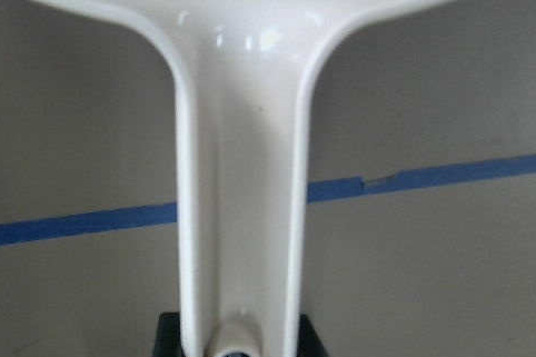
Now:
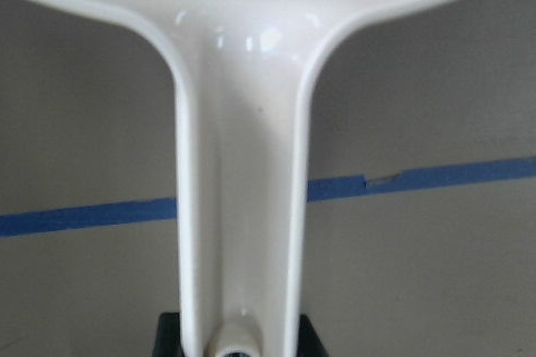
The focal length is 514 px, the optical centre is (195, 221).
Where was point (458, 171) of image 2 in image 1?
[449, 171]
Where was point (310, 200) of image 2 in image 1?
[310, 201]
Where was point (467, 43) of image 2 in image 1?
[455, 52]
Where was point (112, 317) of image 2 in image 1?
[125, 317]
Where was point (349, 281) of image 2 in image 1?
[349, 278]
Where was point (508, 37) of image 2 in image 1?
[493, 45]
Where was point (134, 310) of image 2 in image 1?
[145, 310]
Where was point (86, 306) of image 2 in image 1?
[100, 307]
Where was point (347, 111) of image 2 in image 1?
[345, 117]
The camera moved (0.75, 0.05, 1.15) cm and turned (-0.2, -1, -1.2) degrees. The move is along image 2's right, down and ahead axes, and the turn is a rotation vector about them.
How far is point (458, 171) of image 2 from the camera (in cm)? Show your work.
Same point in image 1: (449, 171)
Lens distortion: small
Corrected for the turn = (449, 171) rotated by (0.2, 1, 1.2) degrees = (461, 174)
Parallax in x = 461 - 458 = 3 px, too small to triangulate
Estimated depth ≈ 22.1 cm
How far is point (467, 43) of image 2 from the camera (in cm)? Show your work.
Same point in image 1: (455, 52)
Lens distortion: small
Corrected for the turn = (455, 52) rotated by (0.2, 1, 1.2) degrees = (470, 54)
Parallax in y = 54 - 43 = 11 px
Pixels from centre = 54 - 221 = -167 px
Depth = (focal length × move down - pixels from centre × move ahead) / parallax = (514 × 0.05 - (-167) × 1.15) / 11 = (25.7 - (-192.05)) / 11 = 217.75 / 11 = 19.8 cm
